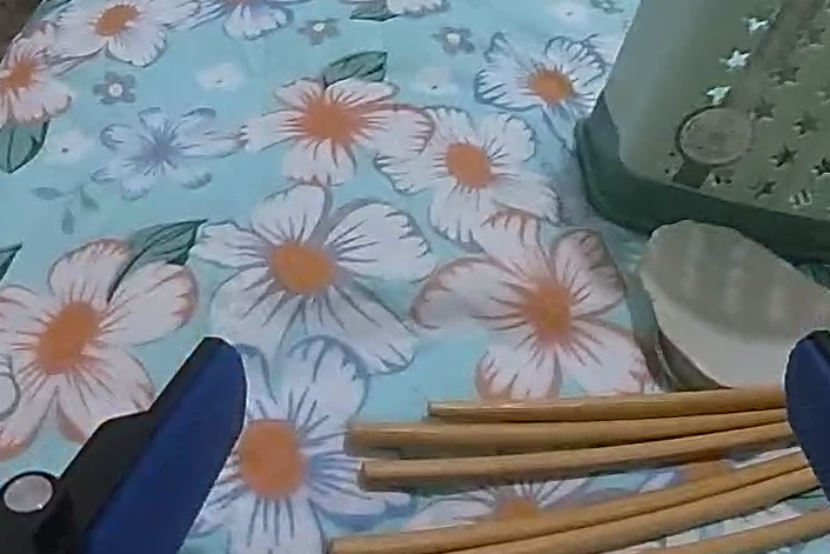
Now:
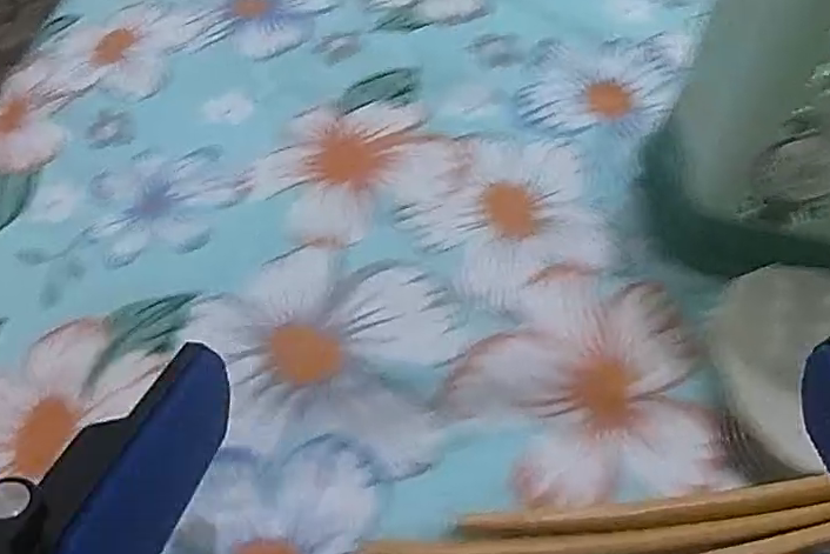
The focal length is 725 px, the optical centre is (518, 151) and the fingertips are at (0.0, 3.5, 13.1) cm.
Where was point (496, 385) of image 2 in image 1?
[461, 300]
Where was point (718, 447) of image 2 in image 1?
[645, 361]
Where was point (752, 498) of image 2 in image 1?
[675, 402]
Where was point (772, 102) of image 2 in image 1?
[688, 84]
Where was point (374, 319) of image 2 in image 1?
[359, 243]
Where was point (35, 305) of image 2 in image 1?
[55, 231]
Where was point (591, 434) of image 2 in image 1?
[540, 344]
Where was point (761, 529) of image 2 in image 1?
[684, 429]
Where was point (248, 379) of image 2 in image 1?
[253, 286]
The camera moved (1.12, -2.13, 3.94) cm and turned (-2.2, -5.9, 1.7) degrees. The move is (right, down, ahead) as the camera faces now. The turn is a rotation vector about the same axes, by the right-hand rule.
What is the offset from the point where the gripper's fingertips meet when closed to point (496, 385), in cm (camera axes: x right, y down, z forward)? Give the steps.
In image 1: (461, 300)
Lens distortion: small
With the camera's turn undone = (461, 300) rotated by (2.2, 5.9, -1.7) degrees = (540, 271)
Shift in y = 271 − 385 = -114 px
Pixels from centre = 271 − 151 = 120 px
Depth = (focal length × move down − pixels from centre × move ahead) / shift = (725 × (-2.13) − 120 × 3.94) / (-114) = (-1544.25 − 472.8) / (-114) = -2017.05 / (-114) = 17.7 cm
Right of the camera ≈ -0.5 cm
Down from the camera ≈ 5.9 cm
From the fingertips = (right, down, depth) − fingertips = (-0.5, 5.9, 17.7) − (0.0, 3.5, 13.1) = (-0.5, 2.4, 4.6) cm
Would closing now pinch that exact spot? no
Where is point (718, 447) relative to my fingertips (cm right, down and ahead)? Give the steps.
In image 1: (645, 361)
Lens distortion: too large to triangulate
Estimated depth ≈ 17.1 cm
Right of the camera ≈ 5.2 cm
Down from the camera ≈ 7.7 cm
From the fingertips = (right, down, depth) − fingertips = (5.2, 7.7, 17.1) − (0.0, 3.5, 13.1) = (5.2, 4.2, 4.0) cm
Would closing now pinch that exact spot? no
